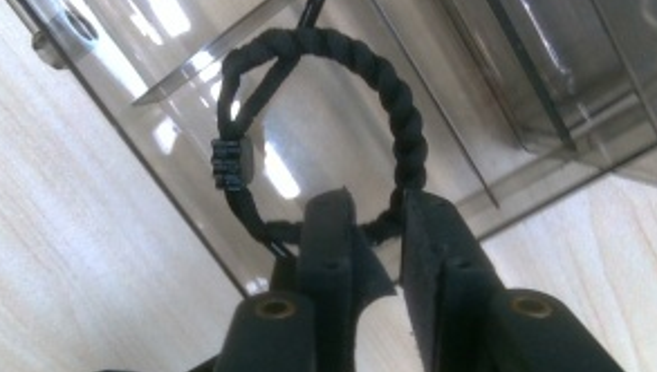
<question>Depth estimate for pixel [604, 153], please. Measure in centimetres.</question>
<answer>It's 12.1 cm away.</answer>
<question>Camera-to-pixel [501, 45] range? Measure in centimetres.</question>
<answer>About 15.9 cm.</answer>
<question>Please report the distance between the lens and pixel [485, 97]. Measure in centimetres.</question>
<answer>Depth: 16.2 cm.</answer>
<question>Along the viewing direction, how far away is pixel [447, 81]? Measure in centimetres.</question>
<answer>Estimated at 16.1 cm.</answer>
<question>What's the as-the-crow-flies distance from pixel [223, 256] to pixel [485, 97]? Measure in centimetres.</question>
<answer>Roughly 10.5 cm in a straight line.</answer>
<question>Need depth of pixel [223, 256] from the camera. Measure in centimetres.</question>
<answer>Its depth is about 17.2 cm.</answer>
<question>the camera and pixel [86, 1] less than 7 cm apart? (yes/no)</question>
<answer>no</answer>
